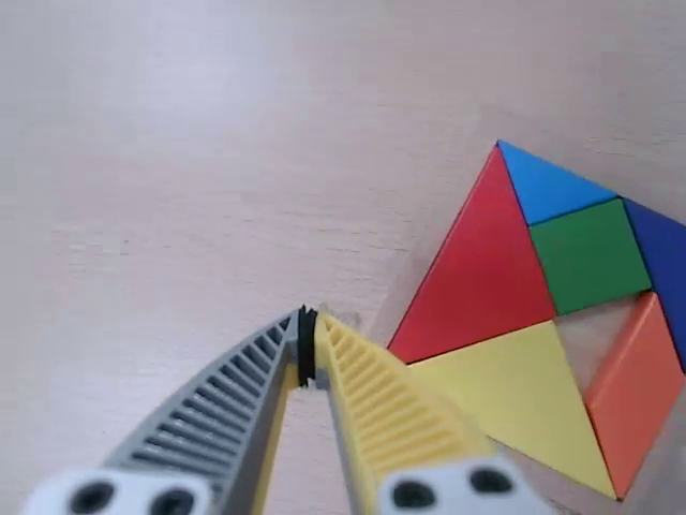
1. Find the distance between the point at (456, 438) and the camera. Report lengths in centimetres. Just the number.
8.4
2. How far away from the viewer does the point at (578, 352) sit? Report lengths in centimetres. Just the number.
18.4
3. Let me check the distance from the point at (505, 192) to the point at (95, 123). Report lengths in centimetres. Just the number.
16.7
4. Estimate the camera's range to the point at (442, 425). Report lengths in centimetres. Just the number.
8.7
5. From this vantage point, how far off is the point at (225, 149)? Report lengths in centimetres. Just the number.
19.7
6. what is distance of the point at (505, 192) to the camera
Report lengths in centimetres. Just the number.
18.3
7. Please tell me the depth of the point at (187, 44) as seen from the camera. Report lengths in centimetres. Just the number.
20.5
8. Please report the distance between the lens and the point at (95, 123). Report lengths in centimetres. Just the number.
20.3
